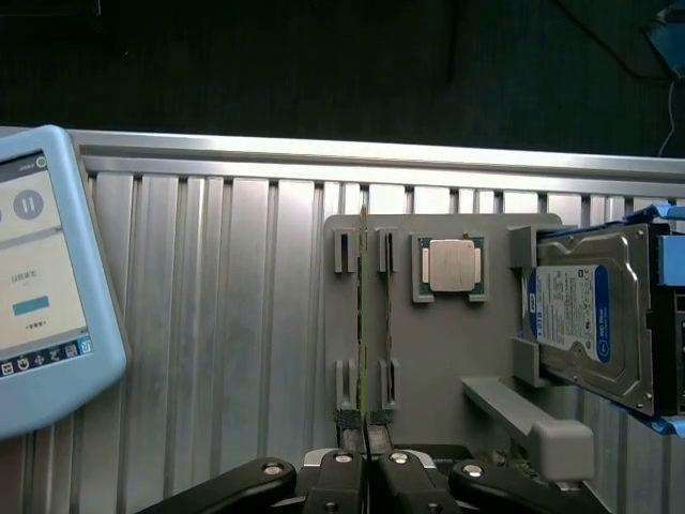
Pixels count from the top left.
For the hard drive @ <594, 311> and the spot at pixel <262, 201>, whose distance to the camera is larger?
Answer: In terms of distance to the camera, between the hard drive @ <594, 311> and the spot at pixel <262, 201> the larger belongs to the spot at pixel <262, 201>.
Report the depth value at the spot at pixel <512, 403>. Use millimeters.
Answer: The spot at pixel <512, 403> has a depth from the camera of 298 mm.
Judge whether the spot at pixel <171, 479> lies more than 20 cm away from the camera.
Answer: Yes.
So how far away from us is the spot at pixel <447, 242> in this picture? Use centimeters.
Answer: The spot at pixel <447, 242> is at a depth of 34.8 cm.
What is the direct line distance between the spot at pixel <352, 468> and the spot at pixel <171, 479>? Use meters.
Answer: In the real scene, the spot at pixel <352, 468> and the spot at pixel <171, 479> are separated by 0.325 m, point to point.
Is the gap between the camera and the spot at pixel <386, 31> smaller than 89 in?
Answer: Yes.
